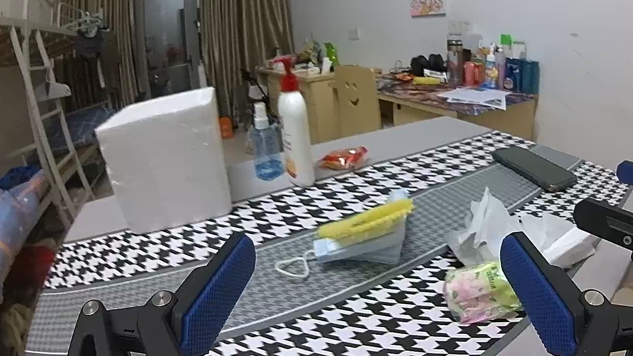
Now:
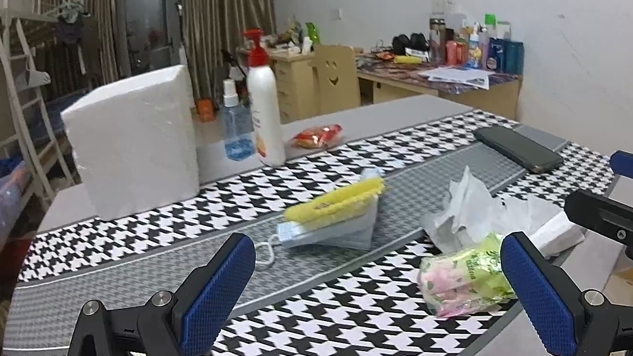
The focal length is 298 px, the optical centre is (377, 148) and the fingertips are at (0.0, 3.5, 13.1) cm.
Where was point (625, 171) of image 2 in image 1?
[632, 181]
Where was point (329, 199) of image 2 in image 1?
[362, 218]
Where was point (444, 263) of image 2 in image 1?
[467, 274]
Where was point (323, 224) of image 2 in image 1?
[356, 241]
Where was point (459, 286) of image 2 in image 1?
[481, 295]
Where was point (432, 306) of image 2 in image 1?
[456, 313]
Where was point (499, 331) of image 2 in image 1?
[517, 335]
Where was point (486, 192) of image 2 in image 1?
[504, 211]
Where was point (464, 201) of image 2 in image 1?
[485, 219]
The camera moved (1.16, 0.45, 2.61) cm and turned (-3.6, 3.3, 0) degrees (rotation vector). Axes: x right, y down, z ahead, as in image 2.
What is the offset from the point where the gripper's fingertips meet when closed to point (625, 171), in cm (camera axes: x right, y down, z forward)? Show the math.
Match in image 1: (632, 181)
Lens distortion: too large to triangulate
Depth by eye ≈ 17.3 cm
Right of the camera ≈ 19.5 cm
Down from the camera ≈ 1.8 cm
From the fingertips = (right, down, depth) − fingertips = (19.5, 1.8, 17.3) − (0.0, 3.5, 13.1) = (19.5, -1.7, 4.2) cm
Between the fingers? no
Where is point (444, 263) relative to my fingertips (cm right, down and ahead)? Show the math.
Match in image 1: (467, 274)
Lens distortion: too large to triangulate
Depth by eye ≈ 20.5 cm
Right of the camera ≈ 5.0 cm
Down from the camera ≈ 8.5 cm
From the fingertips = (right, down, depth) − fingertips = (5.0, 8.5, 20.5) − (0.0, 3.5, 13.1) = (5.0, 5.0, 7.4) cm
Between the fingers? no
